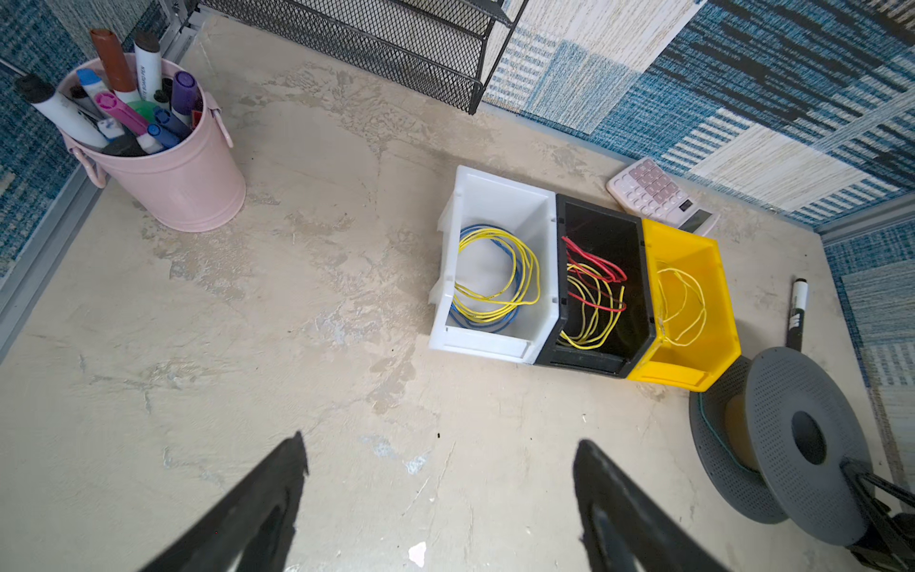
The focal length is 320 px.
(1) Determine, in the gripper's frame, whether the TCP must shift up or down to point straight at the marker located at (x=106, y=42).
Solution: up
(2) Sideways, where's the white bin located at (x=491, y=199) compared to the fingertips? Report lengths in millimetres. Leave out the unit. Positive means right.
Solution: 65
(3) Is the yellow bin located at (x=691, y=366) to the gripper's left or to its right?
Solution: right
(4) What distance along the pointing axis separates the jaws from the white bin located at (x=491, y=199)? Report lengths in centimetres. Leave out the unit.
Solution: 31.2
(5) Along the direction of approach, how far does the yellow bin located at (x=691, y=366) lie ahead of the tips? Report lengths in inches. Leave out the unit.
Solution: 9.7
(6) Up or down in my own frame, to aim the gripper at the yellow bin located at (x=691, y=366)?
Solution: down
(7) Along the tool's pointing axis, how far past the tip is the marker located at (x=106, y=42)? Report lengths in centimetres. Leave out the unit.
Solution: 21.5
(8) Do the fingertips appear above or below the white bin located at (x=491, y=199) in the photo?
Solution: below
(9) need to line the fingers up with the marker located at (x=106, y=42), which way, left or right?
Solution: left
